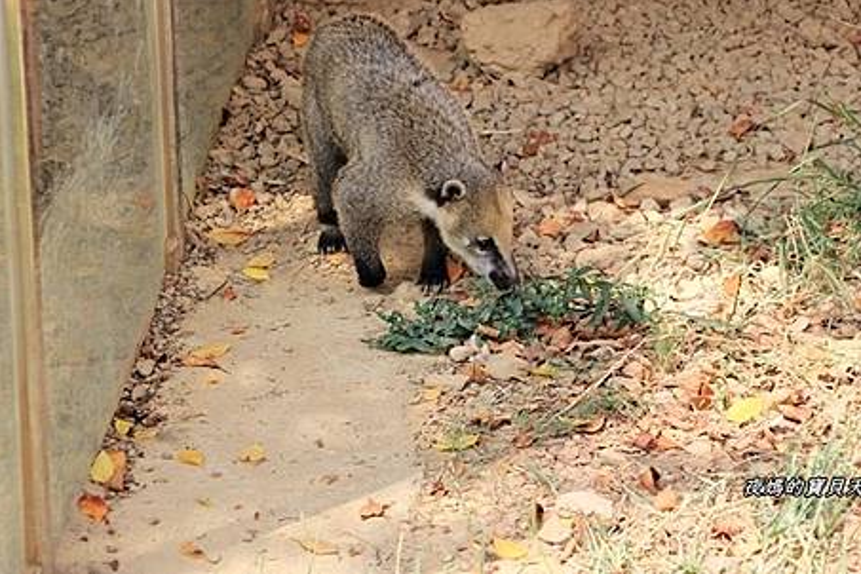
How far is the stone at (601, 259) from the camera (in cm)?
691.0
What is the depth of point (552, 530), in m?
5.020
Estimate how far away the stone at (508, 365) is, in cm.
612.5
